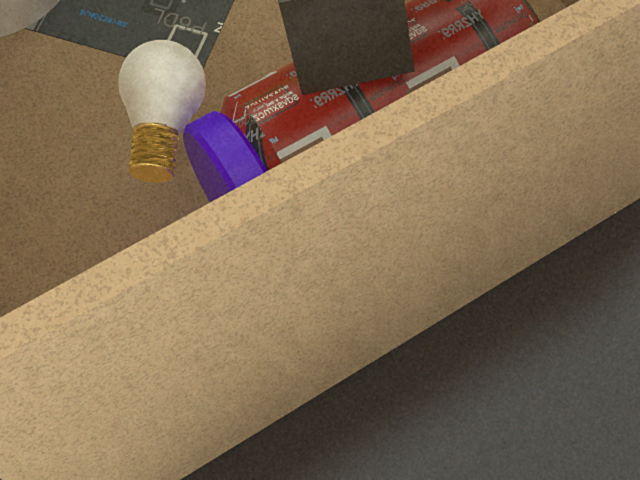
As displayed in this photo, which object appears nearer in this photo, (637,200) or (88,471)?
(88,471)

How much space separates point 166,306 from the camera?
243mm

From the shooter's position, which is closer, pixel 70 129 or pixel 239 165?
pixel 239 165

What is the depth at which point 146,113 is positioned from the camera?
0.366 meters

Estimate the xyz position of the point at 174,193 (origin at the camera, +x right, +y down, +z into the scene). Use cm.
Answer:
(-6.0, -1.9, 42.2)

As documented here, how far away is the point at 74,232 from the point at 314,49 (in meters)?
0.133

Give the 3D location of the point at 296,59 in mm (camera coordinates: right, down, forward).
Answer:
(-8, -63, 353)

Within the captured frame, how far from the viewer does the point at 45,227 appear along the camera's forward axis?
1.364ft

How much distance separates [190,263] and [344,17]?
0.465 ft

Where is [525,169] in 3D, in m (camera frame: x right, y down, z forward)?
(0.063, -0.022, 0.311)

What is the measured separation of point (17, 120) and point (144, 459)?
7.01 inches

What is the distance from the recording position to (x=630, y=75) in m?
0.296

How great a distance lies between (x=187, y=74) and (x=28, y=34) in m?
0.125

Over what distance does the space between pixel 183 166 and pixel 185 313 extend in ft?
0.600

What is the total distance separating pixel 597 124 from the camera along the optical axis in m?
0.315

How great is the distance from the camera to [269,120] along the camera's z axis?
1.183 ft

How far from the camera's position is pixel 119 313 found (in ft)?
0.760

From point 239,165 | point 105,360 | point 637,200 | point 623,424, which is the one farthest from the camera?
point 637,200

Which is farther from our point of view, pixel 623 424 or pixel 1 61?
pixel 1 61

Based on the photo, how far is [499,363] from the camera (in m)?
0.394

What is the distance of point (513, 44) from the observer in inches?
9.88

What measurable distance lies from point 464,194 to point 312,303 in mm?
55

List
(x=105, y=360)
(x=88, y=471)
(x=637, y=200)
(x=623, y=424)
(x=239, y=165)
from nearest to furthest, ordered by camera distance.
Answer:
1. (x=105, y=360)
2. (x=88, y=471)
3. (x=239, y=165)
4. (x=623, y=424)
5. (x=637, y=200)
